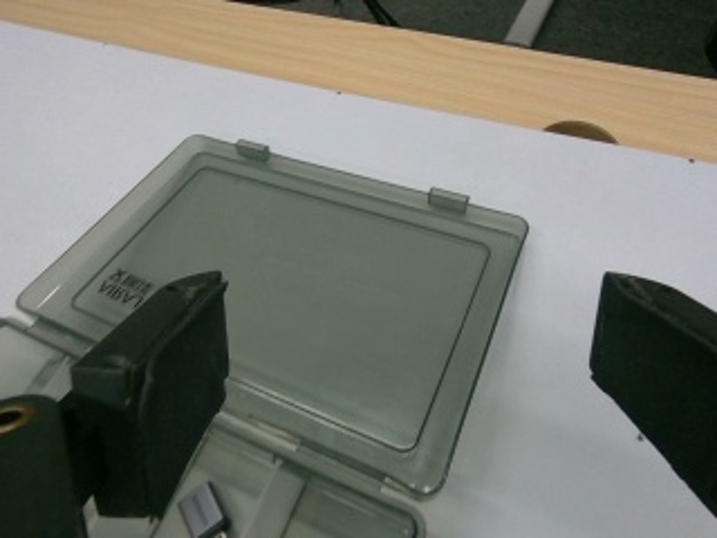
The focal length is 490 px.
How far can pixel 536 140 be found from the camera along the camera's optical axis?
0.871 feet

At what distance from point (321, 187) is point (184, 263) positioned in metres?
0.083

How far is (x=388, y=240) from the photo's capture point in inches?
9.69

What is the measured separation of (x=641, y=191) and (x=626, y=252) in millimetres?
38

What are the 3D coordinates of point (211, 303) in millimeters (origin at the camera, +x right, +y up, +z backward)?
(-25, -6, -84)

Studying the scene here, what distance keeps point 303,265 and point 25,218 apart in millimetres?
176

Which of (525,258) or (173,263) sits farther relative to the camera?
(173,263)

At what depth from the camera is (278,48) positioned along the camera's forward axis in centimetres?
37.3

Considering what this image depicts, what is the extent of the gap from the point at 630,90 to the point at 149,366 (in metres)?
0.339

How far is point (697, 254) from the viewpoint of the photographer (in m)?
0.220

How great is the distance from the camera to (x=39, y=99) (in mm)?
343

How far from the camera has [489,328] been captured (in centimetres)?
21.5

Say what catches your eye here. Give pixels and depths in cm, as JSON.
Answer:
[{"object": "flat lid", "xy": [283, 288], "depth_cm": 24.1}]

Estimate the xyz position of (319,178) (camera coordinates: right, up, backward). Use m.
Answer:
(-0.022, 0.051, -0.273)

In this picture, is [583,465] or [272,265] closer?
[583,465]

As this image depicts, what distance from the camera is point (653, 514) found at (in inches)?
6.85

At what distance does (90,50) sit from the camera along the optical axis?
0.365m

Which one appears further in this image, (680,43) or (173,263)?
(680,43)
